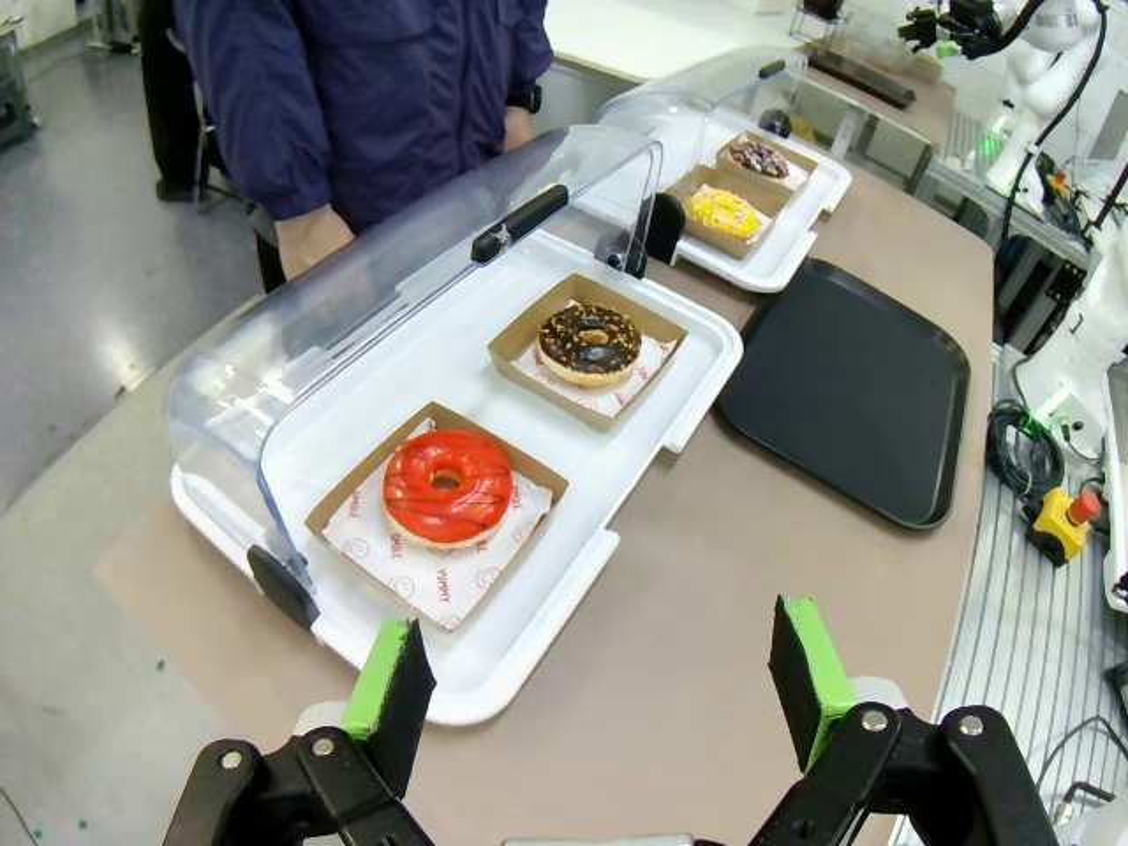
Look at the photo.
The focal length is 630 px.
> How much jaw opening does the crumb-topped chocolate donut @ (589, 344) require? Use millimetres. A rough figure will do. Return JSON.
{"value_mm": 92}
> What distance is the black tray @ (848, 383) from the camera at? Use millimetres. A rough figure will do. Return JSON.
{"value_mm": 630}
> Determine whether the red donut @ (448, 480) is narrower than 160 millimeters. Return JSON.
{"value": true}
